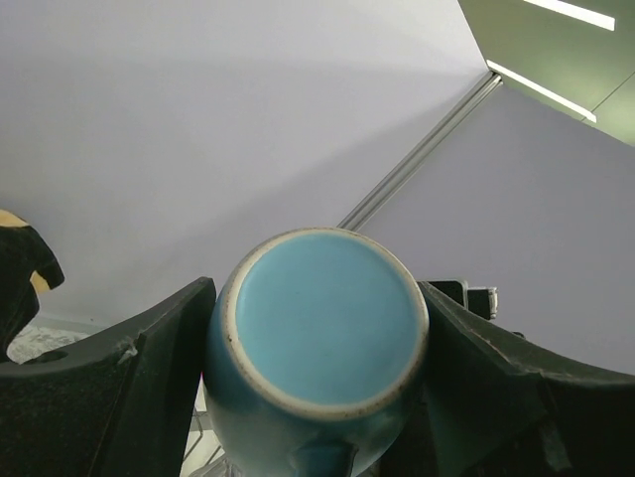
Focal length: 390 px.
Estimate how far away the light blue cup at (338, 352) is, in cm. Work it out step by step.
Actual span ~ 6.0 cm
Opposite edges: (206, 352), (424, 352)
Span in pixels = 424 - 206 = 218 px
Distance from the camera = focal length * actual span / span in pixels = 390 * 6.0 / 218 = 10.7 cm
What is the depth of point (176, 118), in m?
0.595
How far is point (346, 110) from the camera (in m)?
0.735
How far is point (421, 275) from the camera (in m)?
0.802
